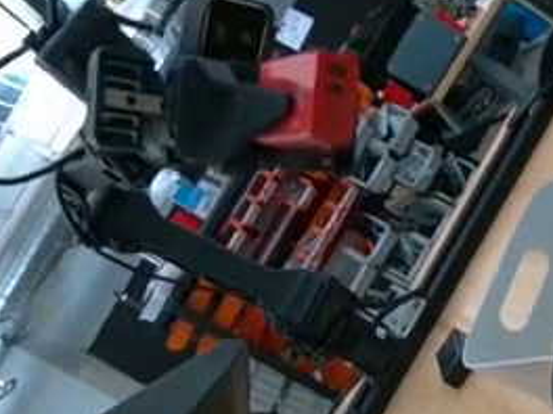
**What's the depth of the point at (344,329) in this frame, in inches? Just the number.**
29.6

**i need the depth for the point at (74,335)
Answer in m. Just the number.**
4.788

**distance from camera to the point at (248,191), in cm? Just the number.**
257.9

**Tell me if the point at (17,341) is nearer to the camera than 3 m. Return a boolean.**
false

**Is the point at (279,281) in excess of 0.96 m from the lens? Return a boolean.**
false

